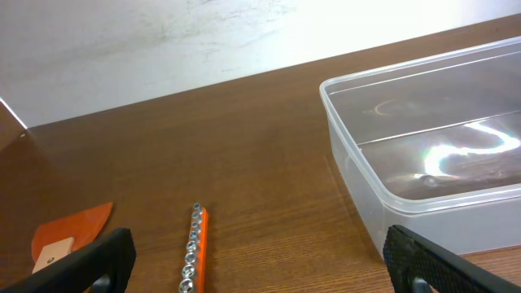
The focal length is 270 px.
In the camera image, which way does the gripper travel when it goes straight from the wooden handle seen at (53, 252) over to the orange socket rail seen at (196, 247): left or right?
Right
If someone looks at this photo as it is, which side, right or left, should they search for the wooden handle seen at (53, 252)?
Left
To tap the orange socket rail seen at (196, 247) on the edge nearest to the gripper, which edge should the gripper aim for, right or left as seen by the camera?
Right
